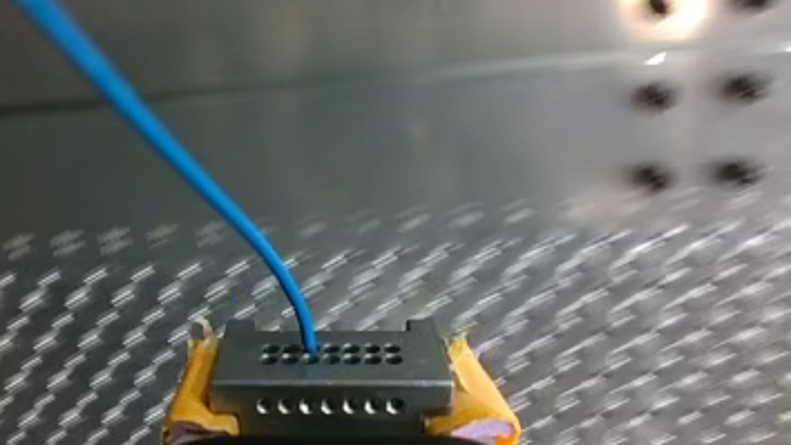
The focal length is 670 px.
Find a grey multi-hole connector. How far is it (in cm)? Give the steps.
Location: (360, 387)
Endpoints: (213, 376), (452, 376)
Size in pixels = 452 - 213 = 239 px
Physical size: about 4.4 cm
Depth = focal length * physical size / size in pixels = 670 * 4.4 / 239 = 12.3 cm
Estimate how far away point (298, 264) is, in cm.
27.0
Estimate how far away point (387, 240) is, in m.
0.263
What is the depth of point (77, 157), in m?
0.259
